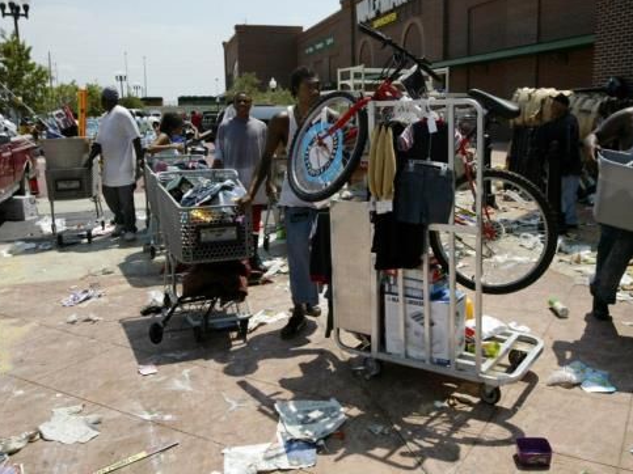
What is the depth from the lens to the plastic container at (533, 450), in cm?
301.4
